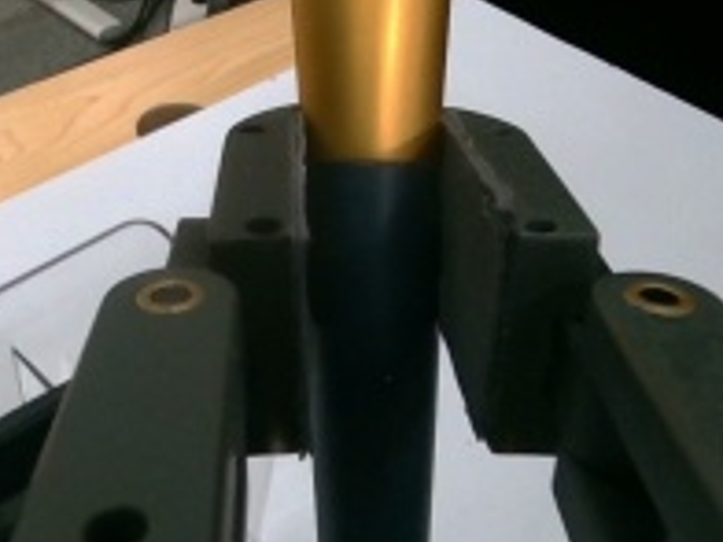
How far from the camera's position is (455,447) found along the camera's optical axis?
301 mm

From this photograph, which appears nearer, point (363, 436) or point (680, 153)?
point (363, 436)

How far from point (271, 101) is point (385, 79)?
0.356 m

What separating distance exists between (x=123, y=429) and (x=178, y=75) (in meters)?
0.455

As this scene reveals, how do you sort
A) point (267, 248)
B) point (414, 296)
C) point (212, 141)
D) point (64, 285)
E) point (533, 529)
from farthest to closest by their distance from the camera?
point (212, 141) → point (533, 529) → point (64, 285) → point (414, 296) → point (267, 248)

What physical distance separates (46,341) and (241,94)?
26.4 cm

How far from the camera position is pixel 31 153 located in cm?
40.9

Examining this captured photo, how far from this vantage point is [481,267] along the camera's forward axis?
9.2 centimetres

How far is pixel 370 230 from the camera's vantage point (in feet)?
0.340

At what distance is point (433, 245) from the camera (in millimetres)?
108

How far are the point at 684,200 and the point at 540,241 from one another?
15.24 inches

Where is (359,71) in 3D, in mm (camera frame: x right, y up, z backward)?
(0, 25, -99)

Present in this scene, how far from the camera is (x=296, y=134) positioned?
102 mm

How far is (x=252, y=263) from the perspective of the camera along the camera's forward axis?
0.265ft

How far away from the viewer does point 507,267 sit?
0.276 feet

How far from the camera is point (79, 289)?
0.206 m

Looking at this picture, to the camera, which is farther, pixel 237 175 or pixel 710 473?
pixel 237 175

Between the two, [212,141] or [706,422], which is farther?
[212,141]

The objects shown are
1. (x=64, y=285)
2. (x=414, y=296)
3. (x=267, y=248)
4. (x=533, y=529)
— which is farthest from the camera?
(x=533, y=529)

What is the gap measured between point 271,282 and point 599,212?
361 millimetres

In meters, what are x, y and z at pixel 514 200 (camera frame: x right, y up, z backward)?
(0.017, 0.008, -0.089)

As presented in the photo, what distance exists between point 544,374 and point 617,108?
17.35 inches

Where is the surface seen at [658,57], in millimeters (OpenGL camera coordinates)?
(311, 225, -849)
